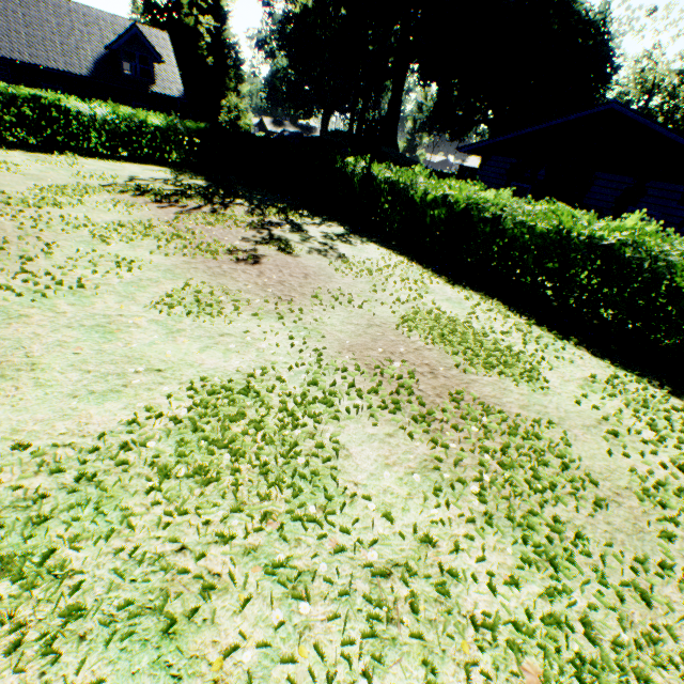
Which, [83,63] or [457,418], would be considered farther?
[83,63]

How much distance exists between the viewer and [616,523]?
3.37 metres

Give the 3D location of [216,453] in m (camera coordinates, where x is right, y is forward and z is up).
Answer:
(-1.23, 3.35, -1.10)

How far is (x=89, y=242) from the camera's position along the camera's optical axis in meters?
7.62

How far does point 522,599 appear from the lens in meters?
2.59

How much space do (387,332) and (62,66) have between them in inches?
1192

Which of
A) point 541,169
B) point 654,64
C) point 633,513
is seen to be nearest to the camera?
point 633,513

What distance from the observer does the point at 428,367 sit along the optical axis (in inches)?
208

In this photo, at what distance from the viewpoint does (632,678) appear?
7.48ft

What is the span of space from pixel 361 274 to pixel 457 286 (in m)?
2.71

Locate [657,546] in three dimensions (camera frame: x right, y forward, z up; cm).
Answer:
(297, 322, -193)

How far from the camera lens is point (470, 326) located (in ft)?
22.5

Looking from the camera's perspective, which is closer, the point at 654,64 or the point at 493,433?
the point at 493,433

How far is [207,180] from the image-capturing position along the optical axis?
1720 cm

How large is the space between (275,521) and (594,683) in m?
2.35

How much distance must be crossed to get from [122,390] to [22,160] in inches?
644

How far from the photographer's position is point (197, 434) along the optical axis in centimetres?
352

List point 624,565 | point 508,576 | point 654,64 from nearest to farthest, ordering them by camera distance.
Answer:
point 508,576
point 624,565
point 654,64

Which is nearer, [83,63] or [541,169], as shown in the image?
[541,169]

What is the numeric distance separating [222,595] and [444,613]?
60.7 inches

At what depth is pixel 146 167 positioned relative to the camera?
1722 cm

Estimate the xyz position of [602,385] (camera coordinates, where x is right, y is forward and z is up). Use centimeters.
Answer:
(444, 584, -74)

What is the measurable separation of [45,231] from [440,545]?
31.9 feet
